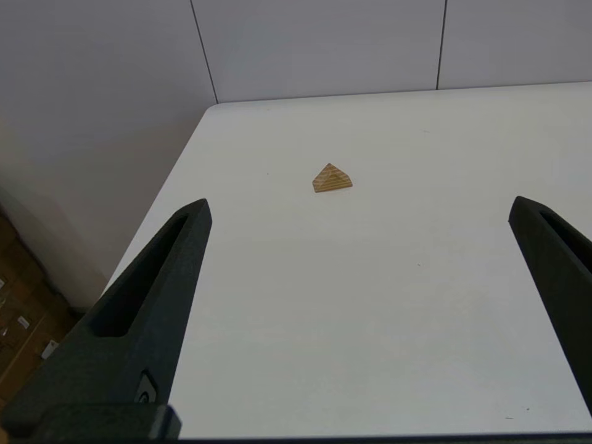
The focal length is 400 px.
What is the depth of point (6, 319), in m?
1.011
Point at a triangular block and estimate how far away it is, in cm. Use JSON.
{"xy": [332, 179], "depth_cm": 49.4}
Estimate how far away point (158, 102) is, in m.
0.726
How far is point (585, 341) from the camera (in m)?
0.087
